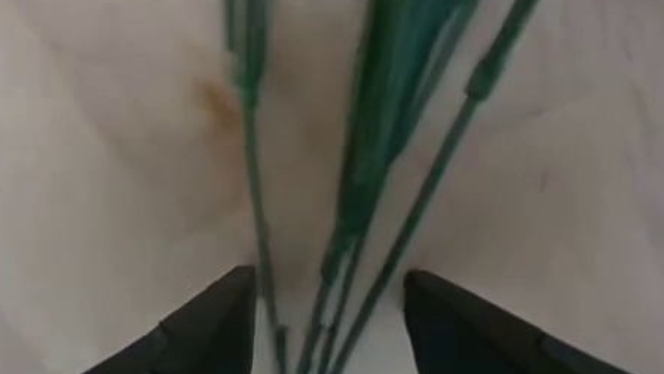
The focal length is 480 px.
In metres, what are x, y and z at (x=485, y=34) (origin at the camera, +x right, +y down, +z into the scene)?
(0.029, -0.029, 0.096)

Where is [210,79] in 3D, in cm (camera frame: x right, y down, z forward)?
(-2.5, -2.2, 9.7)

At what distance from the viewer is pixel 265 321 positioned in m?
0.111

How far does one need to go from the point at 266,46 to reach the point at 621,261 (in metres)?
0.088

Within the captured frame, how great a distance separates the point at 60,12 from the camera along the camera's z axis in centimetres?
9.4

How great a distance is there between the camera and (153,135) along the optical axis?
100 millimetres

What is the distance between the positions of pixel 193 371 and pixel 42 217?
70mm

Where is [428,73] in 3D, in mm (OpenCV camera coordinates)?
(19, -22, 98)

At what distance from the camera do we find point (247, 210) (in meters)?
0.104

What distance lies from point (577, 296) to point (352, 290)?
4.9 centimetres

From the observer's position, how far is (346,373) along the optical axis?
11.4 centimetres

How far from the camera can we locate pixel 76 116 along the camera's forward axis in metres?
0.099

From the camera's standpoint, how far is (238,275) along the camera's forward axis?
0.314 feet

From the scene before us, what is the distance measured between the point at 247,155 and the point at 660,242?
8.9 centimetres

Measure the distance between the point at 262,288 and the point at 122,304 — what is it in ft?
0.112

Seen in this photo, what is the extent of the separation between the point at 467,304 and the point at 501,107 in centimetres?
4.0

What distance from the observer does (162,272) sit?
108 millimetres

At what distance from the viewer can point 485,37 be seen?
0.316 ft
